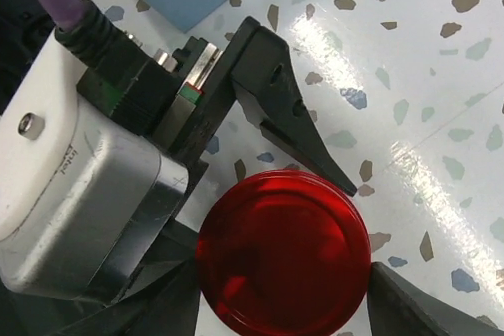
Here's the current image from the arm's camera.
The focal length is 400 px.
How far would my fingertips travel in a straight line to get to the red lid, in mm? Leave out the unit. Answer: 15
